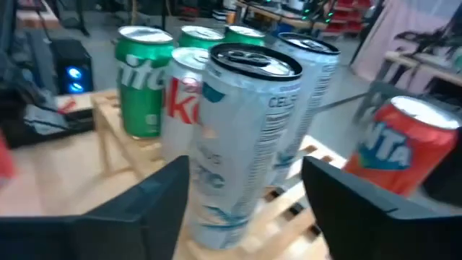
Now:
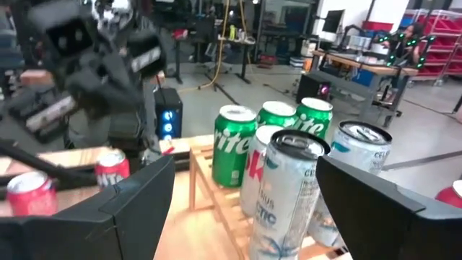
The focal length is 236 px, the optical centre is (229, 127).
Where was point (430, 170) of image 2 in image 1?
[334, 114]
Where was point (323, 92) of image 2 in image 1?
hidden
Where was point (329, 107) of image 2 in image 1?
[261, 35]
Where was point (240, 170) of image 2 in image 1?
[157, 112]
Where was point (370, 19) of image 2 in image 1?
out of view
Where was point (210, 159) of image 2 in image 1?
[119, 107]
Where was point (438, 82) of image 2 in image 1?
[340, 38]
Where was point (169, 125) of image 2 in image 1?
[76, 84]
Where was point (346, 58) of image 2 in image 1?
[267, 11]
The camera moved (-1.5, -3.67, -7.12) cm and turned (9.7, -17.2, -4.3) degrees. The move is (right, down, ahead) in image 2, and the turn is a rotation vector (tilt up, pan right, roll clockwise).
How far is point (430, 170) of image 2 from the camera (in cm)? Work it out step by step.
In image 1: (334, 114)
Lens distortion: small
Without the rotation = (334, 114) rotated by (-9.7, 17.2, 4.3) degrees = (436, 169)
Disparity in x = 436 - 430 = 6 px, too small to triangulate
Estimated depth ≈ 236.8 cm
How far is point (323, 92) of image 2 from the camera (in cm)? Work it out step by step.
In image 1: hidden, so can't triangulate
Estimated depth ≈ 340.0 cm
